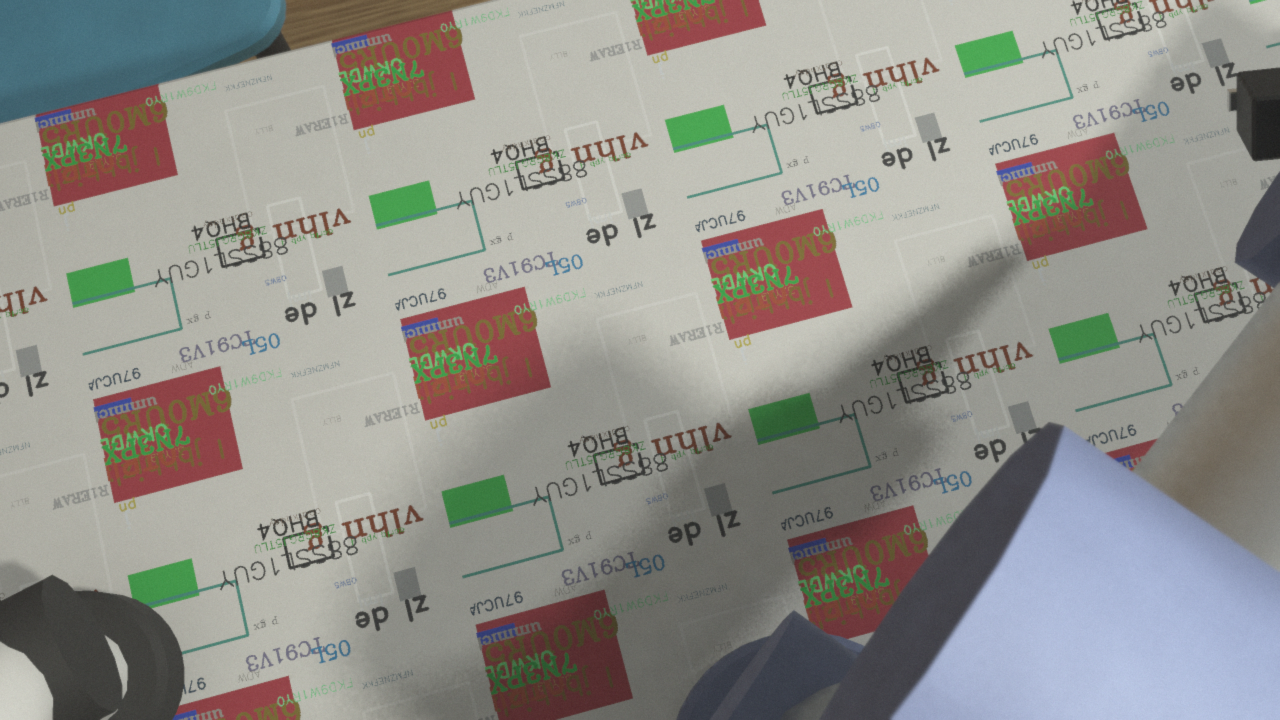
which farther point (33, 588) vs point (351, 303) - point (351, 303)
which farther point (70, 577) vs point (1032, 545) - point (70, 577)
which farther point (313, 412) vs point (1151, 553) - point (313, 412)
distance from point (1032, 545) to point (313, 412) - 56.7 cm
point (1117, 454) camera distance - 77.1 cm
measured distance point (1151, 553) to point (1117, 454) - 53.2 cm
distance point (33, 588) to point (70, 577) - 13.5 cm
